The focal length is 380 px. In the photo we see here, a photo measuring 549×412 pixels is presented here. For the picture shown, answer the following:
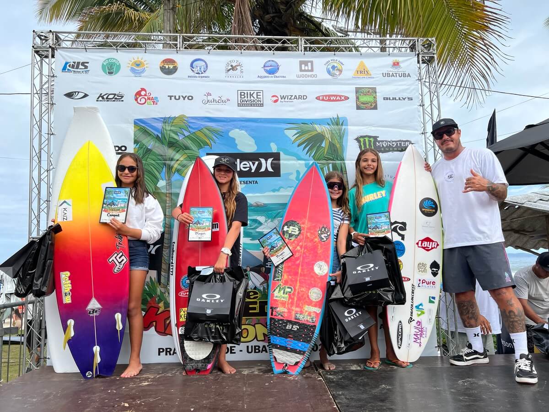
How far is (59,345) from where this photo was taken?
2.97 meters

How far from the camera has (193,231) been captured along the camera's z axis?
295 cm

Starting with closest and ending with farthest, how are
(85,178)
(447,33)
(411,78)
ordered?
(85,178) < (411,78) < (447,33)

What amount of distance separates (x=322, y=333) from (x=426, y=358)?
1076mm

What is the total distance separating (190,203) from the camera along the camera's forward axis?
316cm

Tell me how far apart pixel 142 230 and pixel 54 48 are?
203 cm

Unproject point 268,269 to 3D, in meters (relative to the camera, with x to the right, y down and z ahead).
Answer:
(-0.05, 0.57, 3.42)

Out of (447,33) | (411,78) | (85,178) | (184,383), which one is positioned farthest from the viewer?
(447,33)

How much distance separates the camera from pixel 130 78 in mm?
3551

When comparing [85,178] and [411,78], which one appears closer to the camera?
[85,178]

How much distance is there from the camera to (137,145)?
11.5ft

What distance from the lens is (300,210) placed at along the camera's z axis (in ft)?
10.7

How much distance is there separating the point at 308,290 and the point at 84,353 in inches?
68.7

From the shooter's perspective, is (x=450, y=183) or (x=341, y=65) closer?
(x=450, y=183)

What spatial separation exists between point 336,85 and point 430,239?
1696 millimetres

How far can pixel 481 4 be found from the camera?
13.9 feet

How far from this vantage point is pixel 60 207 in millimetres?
3064

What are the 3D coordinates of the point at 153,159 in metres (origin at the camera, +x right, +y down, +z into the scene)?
(-1.11, -0.42, 3.49)

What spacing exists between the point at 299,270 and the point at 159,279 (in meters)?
1.28

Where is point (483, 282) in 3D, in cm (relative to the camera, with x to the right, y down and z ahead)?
(151, 55, 275)

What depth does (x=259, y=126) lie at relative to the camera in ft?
11.8

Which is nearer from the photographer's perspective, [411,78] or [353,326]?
[353,326]

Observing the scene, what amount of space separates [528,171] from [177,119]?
15.1 ft
